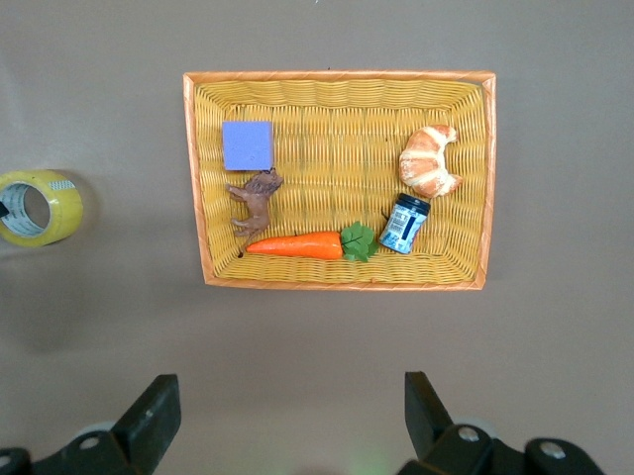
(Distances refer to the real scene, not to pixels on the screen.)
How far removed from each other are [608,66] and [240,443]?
80.7 cm

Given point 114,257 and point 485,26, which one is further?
point 114,257

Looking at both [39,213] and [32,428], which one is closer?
[39,213]

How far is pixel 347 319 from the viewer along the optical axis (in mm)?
606

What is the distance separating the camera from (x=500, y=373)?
0.618 meters

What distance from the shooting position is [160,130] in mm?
554

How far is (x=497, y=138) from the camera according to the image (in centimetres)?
54.2

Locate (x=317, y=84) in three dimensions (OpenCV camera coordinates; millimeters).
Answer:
(-2, -195, 481)

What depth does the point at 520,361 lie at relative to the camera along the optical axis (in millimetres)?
612

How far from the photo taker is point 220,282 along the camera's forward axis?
0.531 metres

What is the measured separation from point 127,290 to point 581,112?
72.4 cm

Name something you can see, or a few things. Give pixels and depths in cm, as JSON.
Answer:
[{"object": "small dark can", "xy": [403, 224], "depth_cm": 52.6}, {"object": "croissant", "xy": [429, 161], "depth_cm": 50.5}, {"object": "carrot", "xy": [296, 244], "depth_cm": 55.7}, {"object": "yellow basket", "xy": [204, 178], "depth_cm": 50.9}, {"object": "tape", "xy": [37, 206], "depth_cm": 58.4}, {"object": "purple cube", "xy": [248, 145], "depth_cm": 48.7}]

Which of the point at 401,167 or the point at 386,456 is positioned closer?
the point at 401,167

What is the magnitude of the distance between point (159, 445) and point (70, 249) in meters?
0.578

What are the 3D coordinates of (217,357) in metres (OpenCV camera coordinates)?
(-0.167, 0.195, 0.626)

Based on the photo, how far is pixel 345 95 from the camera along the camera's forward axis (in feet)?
1.651

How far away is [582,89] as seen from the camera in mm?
524

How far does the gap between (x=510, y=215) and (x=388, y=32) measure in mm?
314
